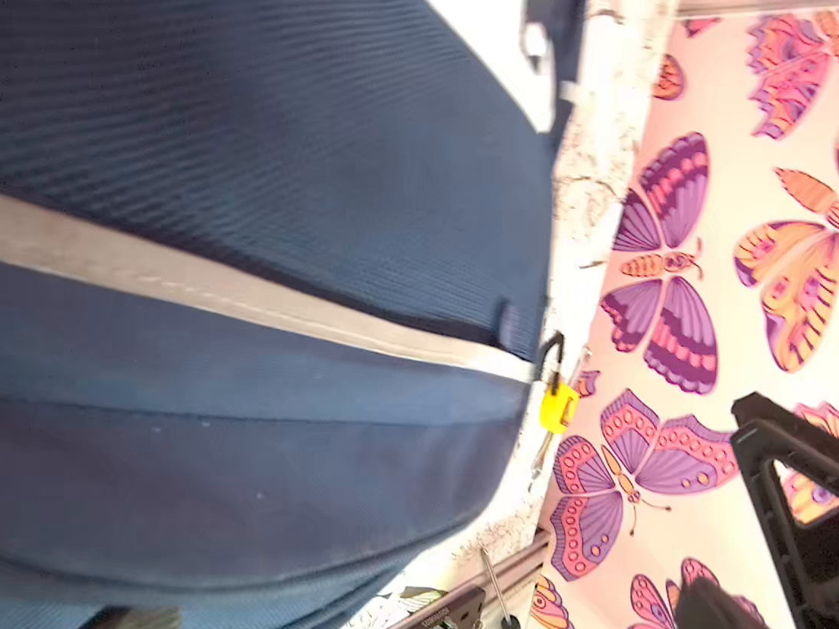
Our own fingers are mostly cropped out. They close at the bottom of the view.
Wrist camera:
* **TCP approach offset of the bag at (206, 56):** 0.047 m.
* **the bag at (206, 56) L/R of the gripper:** Left.
